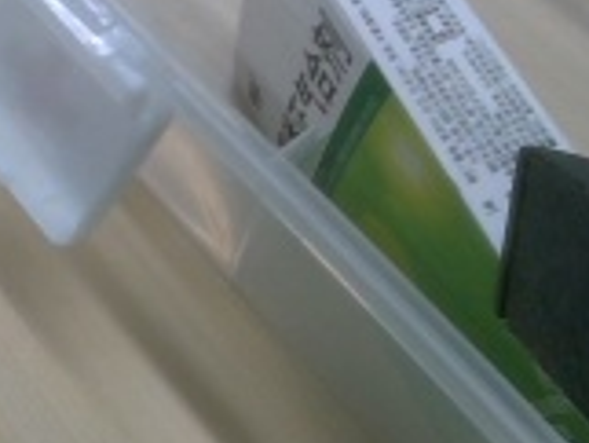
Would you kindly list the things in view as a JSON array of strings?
["translucent plastic container", "printed carton", "dark object at the right edge", "wooden-looking surface"]

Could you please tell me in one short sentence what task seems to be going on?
The gripper seems to be handling or reaching for something in a clear plastic container, though the exact task isn't certain.

How much distance lies between the green-and-white carton at (x=367, y=89) and pixel (x=89, y=280), point to point?
11.4 cm

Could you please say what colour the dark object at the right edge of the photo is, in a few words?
Very dark grey or black

